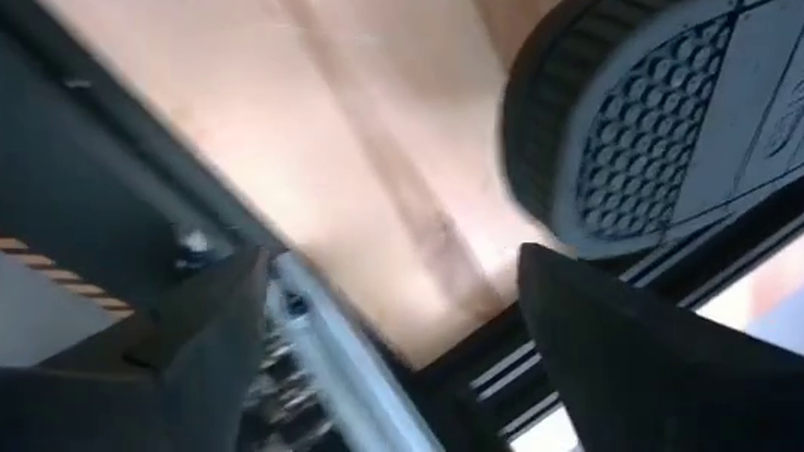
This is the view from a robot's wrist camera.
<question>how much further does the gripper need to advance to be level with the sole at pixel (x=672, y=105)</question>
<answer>Along the tool axis, the sole at pixel (x=672, y=105) sits beyond the tool tip by 0.012 m.</answer>
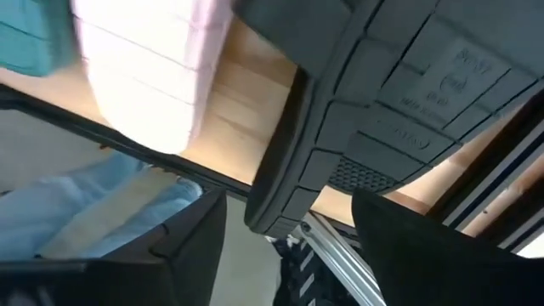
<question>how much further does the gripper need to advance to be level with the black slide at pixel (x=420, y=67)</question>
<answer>Along the tool axis, the black slide at pixel (x=420, y=67) sits beyond the tool tip by 0.048 m.</answer>
